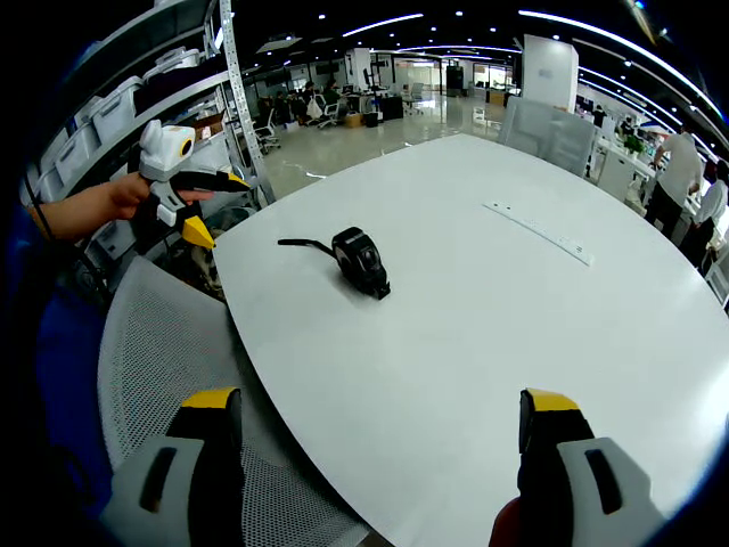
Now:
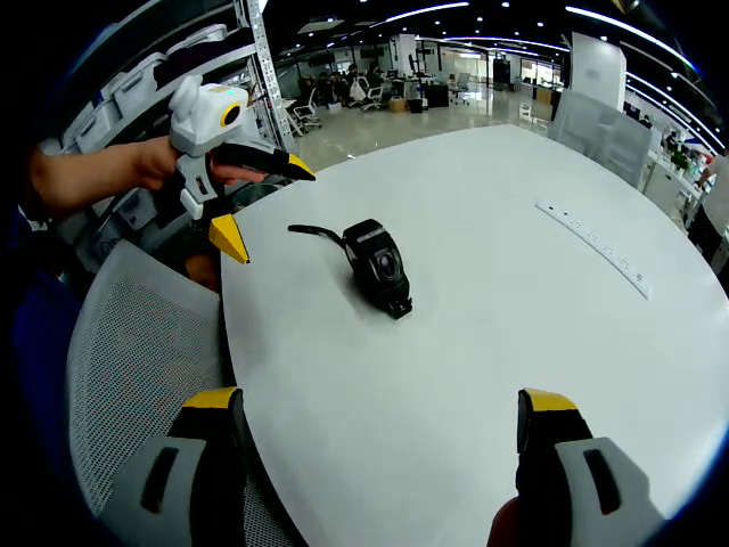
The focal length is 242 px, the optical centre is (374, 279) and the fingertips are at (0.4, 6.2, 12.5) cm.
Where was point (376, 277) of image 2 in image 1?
[362, 268]
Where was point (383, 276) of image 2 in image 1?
[367, 267]
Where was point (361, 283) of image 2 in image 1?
[349, 276]
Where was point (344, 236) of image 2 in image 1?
[334, 241]
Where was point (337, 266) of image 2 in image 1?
[326, 267]
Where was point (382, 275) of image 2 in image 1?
[366, 266]
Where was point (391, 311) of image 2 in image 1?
[375, 294]
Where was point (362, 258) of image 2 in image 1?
[351, 255]
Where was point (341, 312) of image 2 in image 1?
[335, 301]
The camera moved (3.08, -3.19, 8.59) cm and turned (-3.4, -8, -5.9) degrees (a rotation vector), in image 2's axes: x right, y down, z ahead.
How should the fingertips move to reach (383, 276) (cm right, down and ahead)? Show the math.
Match in image 1: (367, 267)
Lens distortion: small
With the camera's turn undone = (367, 267) rotated by (3.4, 8, 5.9) degrees = (403, 254)
Disparity in y = 254 - 276 = -22 px
Pixels from centre = 254 - 279 = -25 px
Depth = (focal length * move down - pixels from centre * move ahead) / disparity = (242 * (-3.19) - (-25) * 8.59) / (-22) = (-771.98 - (-214.75)) / (-22) = -557.23 / (-22) = 25.3 cm
Right of the camera = (x - centre x) * depth / focal length = (383 - 374) * 25.3 / 242 = 0.9 cm
Down from the camera = (y - centre y) * depth / focal length = (276 - 279) * 25.3 / 242 = -0.3 cm
From the fingertips = (right, down, depth) - fingertips = (0.9, -0.3, 25.3) - (0.4, 6.2, 12.5) = (0.5, -6.5, 12.8) cm
Between the fingers? no
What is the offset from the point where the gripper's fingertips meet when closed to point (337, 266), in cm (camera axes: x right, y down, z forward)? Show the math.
Match in image 1: (326, 267)
Lens distortion: small
With the camera's turn undone = (326, 267) rotated by (3.4, 8, 5.9) degrees = (362, 250)
Disparity in x = 362 - 337 = 25 px
Pixels from centre = 362 - 374 = -12 px
Depth = (focal length * move right - pixels from centre * move ahead) / disparity = (242 * 3.08 - (-12) * 8.59) / 25 = (745.36 - (-103.08)) / 25 = 848.44 / 25 = 33.9 cm
Right of the camera = (x - centre x) * depth / focal length = (337 - 374) * 33.9 / 242 = -5.2 cm
Down from the camera = (y - centre y) * depth / focal length = (266 - 279) * 33.9 / 242 = -1.8 cm
From the fingertips = (right, down, depth) - fingertips = (-5.2, -1.8, 33.9) - (0.4, 6.2, 12.5) = (-5.6, -8.0, 21.4) cm
Between the fingers? no
